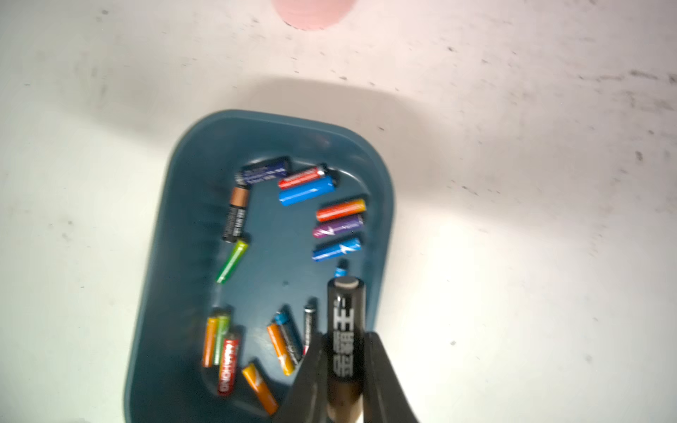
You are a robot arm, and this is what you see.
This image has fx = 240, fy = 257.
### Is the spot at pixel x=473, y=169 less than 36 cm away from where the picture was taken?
Yes.

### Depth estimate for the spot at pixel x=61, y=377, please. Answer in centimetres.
25.1

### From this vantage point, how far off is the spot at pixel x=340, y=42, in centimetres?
21.9

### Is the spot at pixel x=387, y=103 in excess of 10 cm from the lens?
Yes.

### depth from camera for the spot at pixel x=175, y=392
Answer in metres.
0.192

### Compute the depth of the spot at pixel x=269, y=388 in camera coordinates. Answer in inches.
8.4

